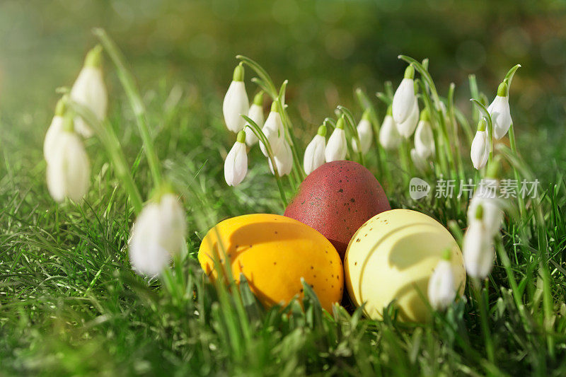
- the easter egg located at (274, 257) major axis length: 5.1 centimetres
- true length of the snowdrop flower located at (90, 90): 2.7 centimetres
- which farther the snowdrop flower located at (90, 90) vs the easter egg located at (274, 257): The easter egg
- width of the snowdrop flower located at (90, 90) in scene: 1.1 centimetres
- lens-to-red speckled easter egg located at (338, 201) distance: 29.4 centimetres
